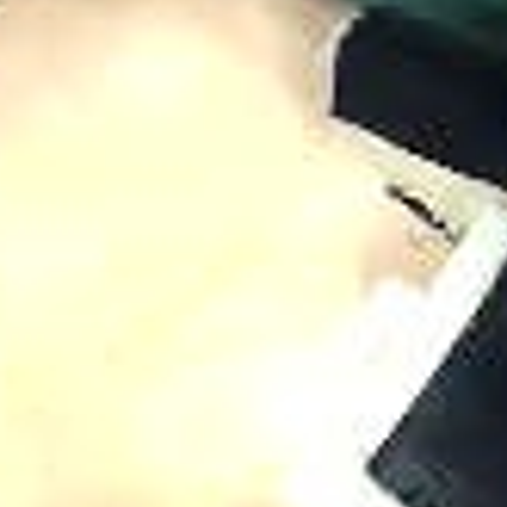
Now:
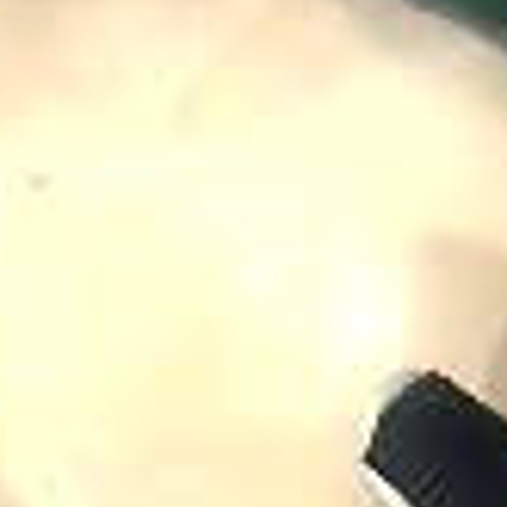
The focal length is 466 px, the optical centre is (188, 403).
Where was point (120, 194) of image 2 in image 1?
[67, 395]
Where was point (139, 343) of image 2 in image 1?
[80, 496]
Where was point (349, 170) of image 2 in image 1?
[213, 415]
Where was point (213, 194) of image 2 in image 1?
[130, 412]
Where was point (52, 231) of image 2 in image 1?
[15, 405]
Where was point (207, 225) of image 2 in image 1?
[126, 430]
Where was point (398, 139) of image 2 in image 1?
[242, 402]
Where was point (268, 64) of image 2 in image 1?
[164, 339]
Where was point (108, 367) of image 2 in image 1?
out of view
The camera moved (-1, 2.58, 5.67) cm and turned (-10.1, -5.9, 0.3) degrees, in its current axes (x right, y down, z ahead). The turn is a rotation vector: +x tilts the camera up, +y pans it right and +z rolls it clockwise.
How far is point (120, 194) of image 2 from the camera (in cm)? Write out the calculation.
In image 1: (67, 395)
Lens distortion: too large to triangulate
Estimated depth ~ 13.1 cm
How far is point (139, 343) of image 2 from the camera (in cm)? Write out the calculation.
In image 1: (80, 496)
Lens distortion: small
Without the rotation = (80, 496) rotated by (10.1, 5.9, -0.3) degrees = (131, 412)
Disparity in y = 412 - 343 = 69 px
Pixels from centre = 412 - 403 = 9 px
Depth = (focal length * move down - pixels from centre * move ahead) / disparity = (466 * 2.58 - 9 * 5.67) / 69 = (1202.28 - 51.03) / 69 = 1151.25 / 69 = 16.7 cm
